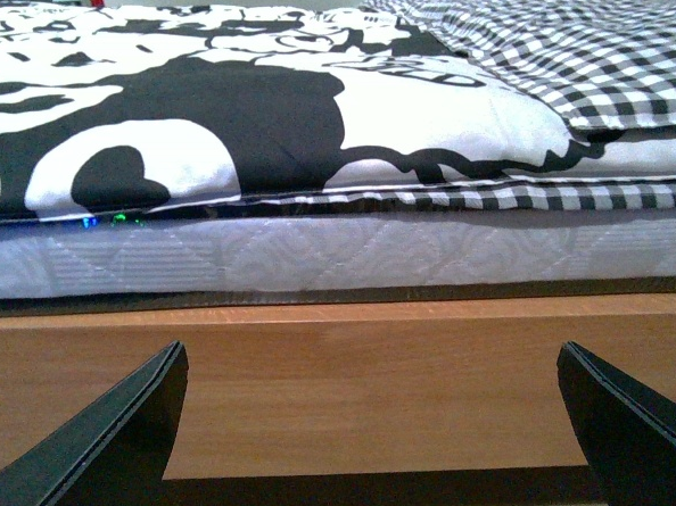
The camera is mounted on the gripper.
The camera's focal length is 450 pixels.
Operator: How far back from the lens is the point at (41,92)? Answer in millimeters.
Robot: 346 mm
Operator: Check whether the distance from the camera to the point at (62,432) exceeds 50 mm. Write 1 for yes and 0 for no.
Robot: 1
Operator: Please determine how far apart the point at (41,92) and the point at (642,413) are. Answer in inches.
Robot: 16.5 in
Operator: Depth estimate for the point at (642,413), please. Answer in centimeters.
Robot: 7.6 cm
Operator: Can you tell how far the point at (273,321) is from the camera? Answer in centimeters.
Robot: 26.8 cm
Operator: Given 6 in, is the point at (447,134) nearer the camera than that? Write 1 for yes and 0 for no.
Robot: 0
